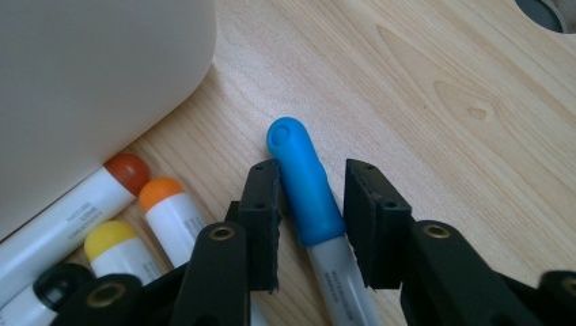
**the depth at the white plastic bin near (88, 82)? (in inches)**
2.8 in

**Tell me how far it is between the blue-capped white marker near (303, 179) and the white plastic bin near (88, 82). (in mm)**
61 mm

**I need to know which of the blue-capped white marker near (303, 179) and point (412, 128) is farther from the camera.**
Point (412, 128)

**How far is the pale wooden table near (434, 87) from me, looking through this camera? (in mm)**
138 mm

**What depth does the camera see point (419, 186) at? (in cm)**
12.1 cm

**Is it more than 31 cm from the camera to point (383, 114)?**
No

